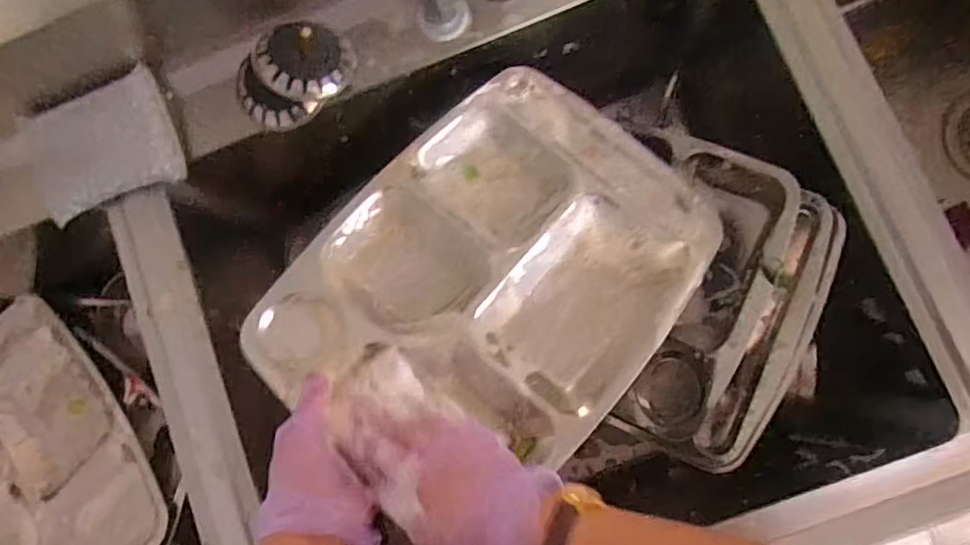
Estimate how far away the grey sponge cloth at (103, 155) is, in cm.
51.3
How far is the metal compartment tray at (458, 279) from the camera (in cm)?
49.4
